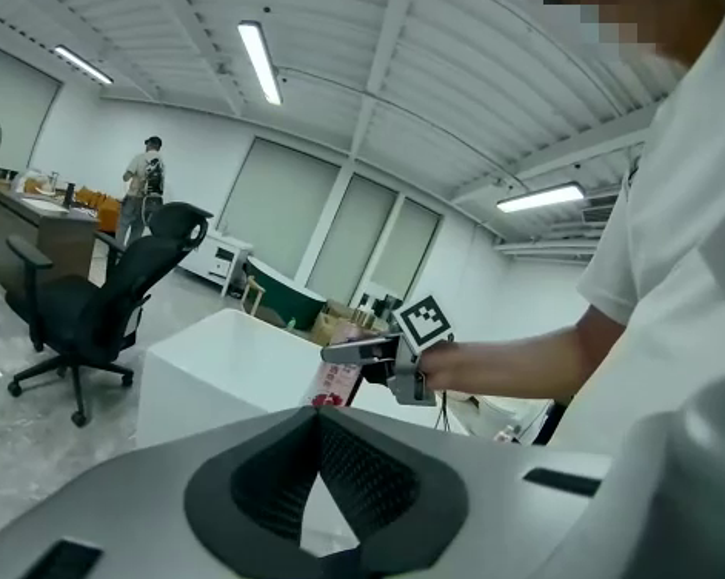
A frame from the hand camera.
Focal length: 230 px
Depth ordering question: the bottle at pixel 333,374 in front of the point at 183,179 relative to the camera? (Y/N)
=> Y
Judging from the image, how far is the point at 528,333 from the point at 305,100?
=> approx. 4.50 m
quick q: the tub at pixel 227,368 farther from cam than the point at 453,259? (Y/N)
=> N
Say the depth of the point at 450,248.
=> approx. 3.92 m
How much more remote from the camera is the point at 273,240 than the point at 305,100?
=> approx. 0.98 m
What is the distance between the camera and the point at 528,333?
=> approx. 3.26 m
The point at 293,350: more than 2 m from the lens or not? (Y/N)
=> N
